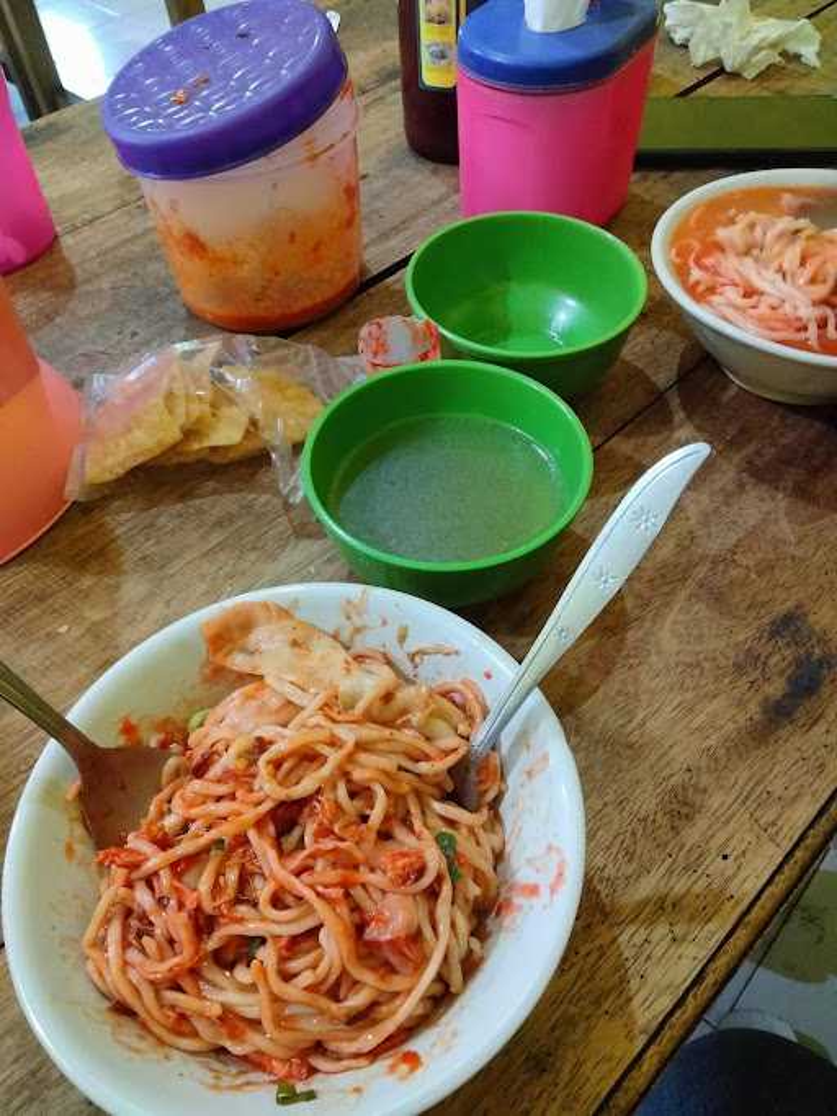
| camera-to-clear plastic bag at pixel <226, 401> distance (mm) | 571 |
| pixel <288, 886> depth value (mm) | 413 |
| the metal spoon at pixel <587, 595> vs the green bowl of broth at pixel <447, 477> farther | green bowl of broth |
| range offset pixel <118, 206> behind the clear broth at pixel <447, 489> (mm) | 185 |
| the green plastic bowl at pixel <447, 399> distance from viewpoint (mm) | 547 |
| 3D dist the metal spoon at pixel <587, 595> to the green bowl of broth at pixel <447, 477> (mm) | 127 |
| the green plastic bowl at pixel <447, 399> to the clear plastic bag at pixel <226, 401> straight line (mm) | 97 |
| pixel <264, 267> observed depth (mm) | 606 |
